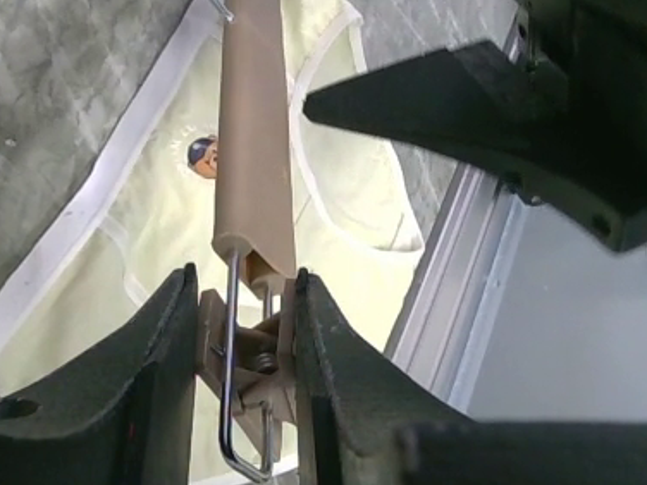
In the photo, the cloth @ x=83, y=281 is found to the left of the gripper.
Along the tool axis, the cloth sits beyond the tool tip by 73 mm.
